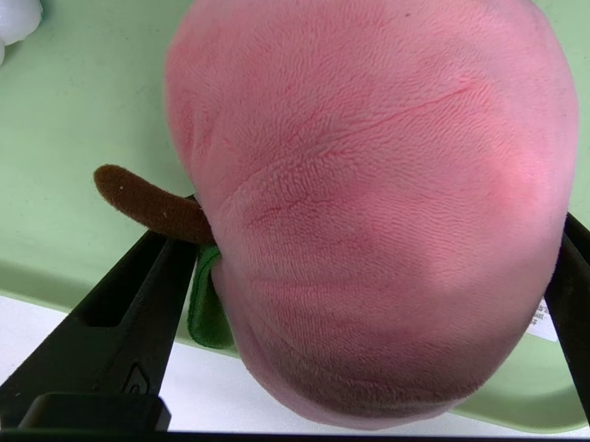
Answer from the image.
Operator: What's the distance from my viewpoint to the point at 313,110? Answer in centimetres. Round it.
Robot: around 6 cm
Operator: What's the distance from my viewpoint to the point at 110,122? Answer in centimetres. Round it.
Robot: around 15 cm
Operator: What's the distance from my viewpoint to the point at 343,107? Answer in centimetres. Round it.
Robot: around 6 cm
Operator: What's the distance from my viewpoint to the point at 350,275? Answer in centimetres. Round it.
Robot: around 7 cm
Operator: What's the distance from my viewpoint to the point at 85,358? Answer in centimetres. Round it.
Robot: around 7 cm
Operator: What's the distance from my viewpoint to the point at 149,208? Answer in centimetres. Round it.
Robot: around 9 cm
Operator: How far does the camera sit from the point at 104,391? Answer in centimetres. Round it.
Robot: around 7 cm
